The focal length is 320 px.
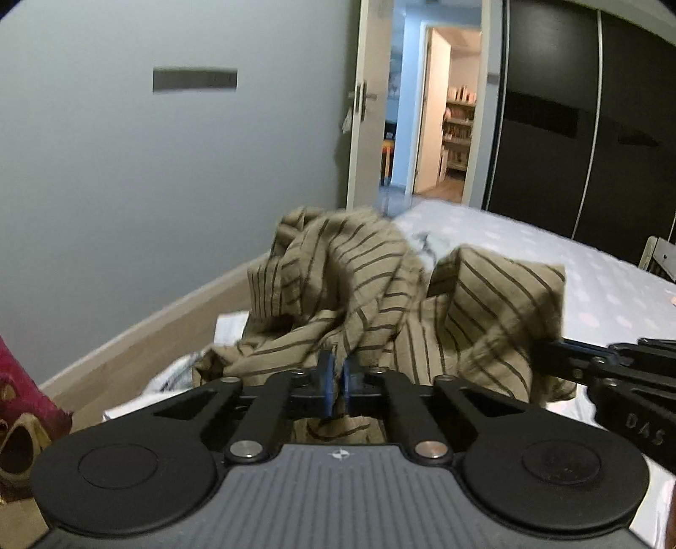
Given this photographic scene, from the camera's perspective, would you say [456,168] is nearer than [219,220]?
No

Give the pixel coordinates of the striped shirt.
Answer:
(380, 304)

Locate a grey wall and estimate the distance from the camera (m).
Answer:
[126, 169], 0.852 m

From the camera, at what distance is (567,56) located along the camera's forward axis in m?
1.339

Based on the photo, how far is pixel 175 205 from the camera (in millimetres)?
1092

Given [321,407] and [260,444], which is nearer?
[260,444]

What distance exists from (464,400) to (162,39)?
1.287m

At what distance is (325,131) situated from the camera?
66.34 inches

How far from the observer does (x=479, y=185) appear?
2.105 metres

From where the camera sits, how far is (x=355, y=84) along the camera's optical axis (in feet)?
5.640

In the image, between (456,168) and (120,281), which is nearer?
(120,281)

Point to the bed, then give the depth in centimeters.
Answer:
[570,270], 92.6 centimeters

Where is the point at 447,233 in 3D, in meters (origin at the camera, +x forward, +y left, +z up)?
(1.081, -0.374, 0.169)

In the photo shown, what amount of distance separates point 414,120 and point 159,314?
297.9cm

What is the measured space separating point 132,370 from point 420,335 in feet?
4.153

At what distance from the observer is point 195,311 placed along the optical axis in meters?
1.340

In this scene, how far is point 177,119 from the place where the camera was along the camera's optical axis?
0.947 meters

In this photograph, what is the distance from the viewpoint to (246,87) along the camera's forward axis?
114.3 centimetres

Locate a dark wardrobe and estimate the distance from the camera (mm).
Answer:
(549, 126), 1662 mm

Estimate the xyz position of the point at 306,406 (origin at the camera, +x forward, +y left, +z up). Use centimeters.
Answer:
(9.5, 1.2, -4.0)

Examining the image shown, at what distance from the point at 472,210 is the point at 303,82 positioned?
1.084m
